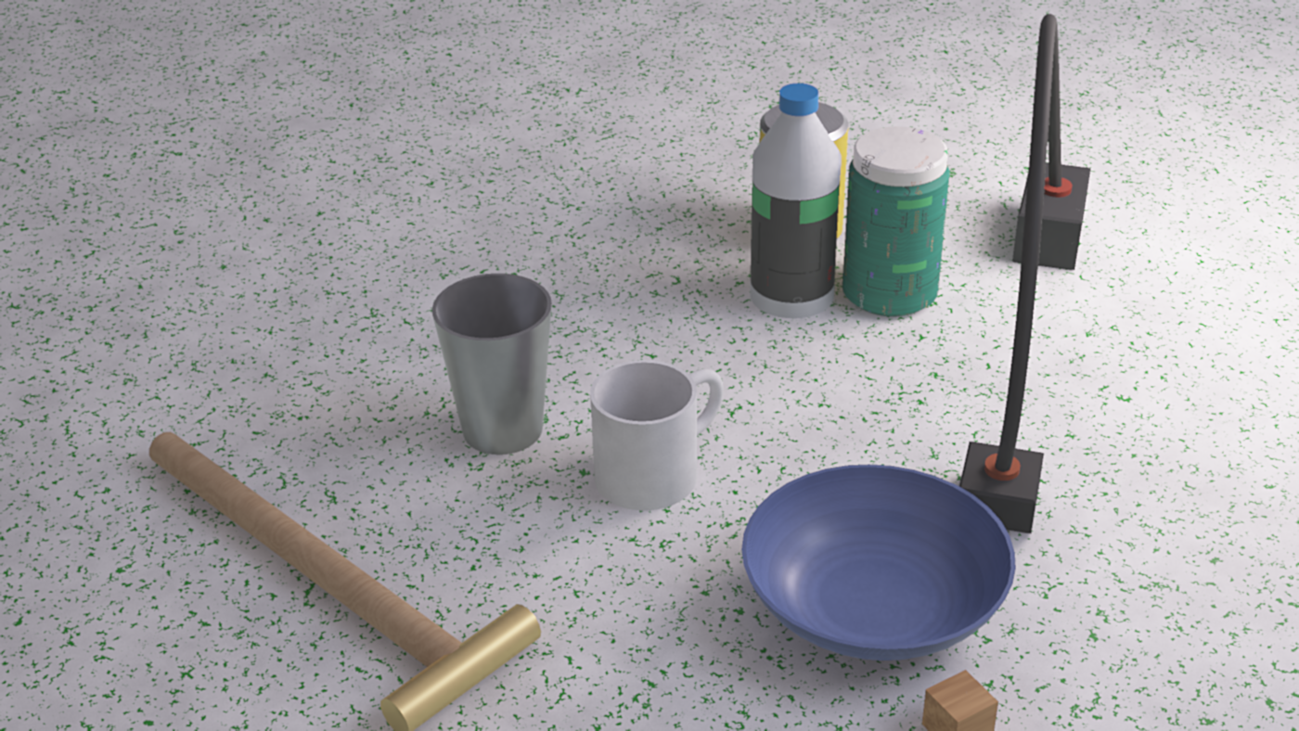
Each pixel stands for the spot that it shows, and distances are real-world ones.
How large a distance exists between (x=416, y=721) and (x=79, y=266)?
0.64 meters

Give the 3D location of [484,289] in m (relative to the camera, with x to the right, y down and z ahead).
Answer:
(-0.120, -0.055, 1.267)

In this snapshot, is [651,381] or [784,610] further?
[651,381]

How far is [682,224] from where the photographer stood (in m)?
1.53

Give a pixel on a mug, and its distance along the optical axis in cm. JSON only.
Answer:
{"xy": [649, 448], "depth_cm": 118.7}

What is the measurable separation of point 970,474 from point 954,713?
0.22m

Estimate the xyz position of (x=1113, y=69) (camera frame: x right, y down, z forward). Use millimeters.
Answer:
(467, -298, 1750)

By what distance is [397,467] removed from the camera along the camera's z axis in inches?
49.77

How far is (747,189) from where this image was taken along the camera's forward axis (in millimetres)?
1572

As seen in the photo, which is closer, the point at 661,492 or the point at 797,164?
the point at 661,492

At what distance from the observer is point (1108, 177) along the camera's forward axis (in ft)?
5.17

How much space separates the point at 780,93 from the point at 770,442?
0.880ft

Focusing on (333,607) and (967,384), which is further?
(967,384)

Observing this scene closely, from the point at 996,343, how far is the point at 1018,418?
241mm

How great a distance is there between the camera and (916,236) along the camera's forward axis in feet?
4.45

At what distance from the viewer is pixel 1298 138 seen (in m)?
1.63

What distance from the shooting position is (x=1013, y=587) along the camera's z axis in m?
1.15

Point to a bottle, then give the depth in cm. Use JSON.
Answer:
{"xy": [794, 211], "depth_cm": 134.7}

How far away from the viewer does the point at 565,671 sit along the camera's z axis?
109.8cm
